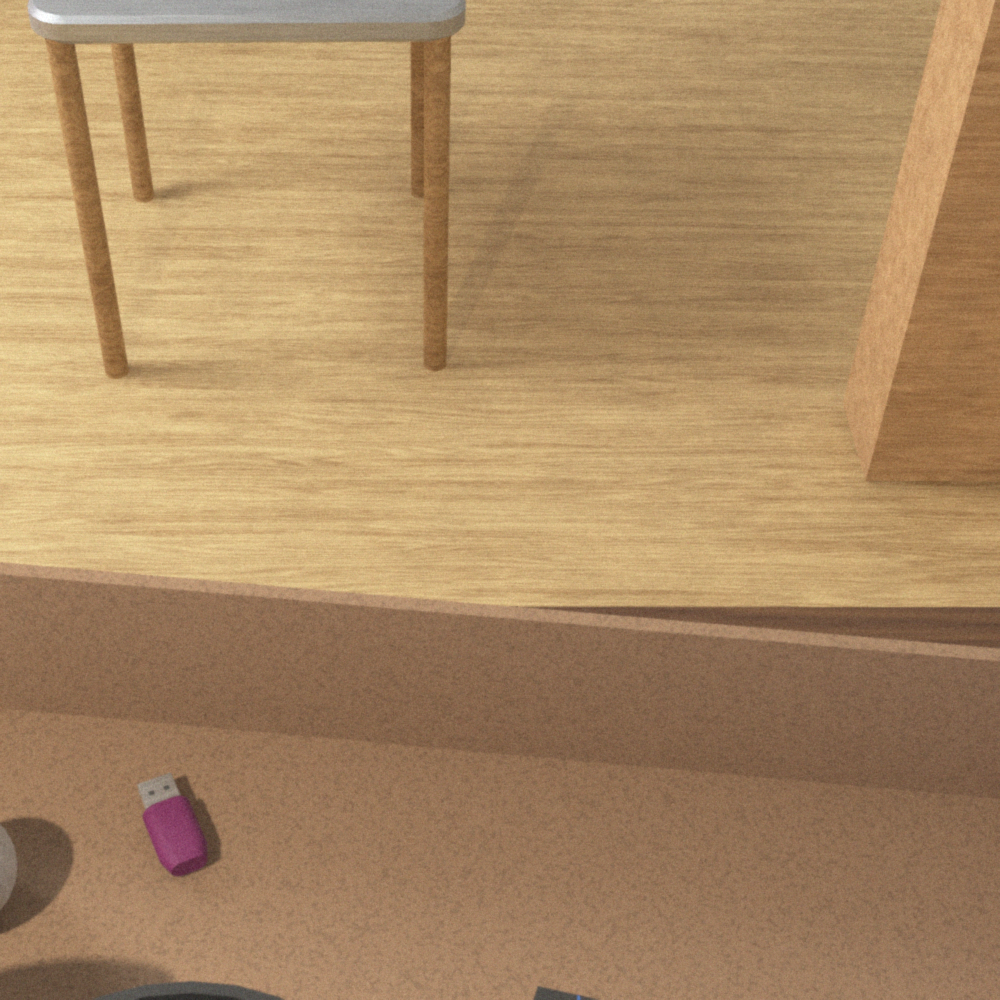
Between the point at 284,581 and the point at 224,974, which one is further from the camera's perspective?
the point at 284,581

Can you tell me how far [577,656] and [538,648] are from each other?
1.3 centimetres

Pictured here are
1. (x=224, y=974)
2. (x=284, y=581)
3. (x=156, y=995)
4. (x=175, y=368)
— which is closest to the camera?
(x=156, y=995)

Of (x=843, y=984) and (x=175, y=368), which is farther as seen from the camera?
(x=175, y=368)

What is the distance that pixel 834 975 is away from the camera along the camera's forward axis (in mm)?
495

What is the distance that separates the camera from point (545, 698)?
530mm

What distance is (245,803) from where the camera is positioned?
0.534 metres

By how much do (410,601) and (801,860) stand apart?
16.0 cm

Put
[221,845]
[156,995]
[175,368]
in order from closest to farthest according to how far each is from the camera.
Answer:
1. [156,995]
2. [221,845]
3. [175,368]

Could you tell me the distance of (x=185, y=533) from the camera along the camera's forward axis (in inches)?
65.40

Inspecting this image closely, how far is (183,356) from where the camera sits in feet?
6.164

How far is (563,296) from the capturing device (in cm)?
199.5

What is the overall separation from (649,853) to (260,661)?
147 mm

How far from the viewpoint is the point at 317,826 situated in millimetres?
529

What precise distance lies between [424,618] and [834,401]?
142.7 centimetres

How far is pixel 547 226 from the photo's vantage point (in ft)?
6.921

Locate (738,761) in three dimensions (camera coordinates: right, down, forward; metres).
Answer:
(0.084, 0.092, 0.545)

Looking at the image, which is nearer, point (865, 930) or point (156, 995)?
point (156, 995)

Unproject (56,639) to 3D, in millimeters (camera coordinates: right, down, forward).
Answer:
(-152, 48, 531)

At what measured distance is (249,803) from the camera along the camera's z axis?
21.04 inches

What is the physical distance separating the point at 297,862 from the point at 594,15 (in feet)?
7.401

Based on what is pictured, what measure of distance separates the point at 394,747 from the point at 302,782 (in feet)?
0.115

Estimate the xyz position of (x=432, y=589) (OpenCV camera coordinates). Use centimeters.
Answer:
(-7.0, 9.3, 161.4)
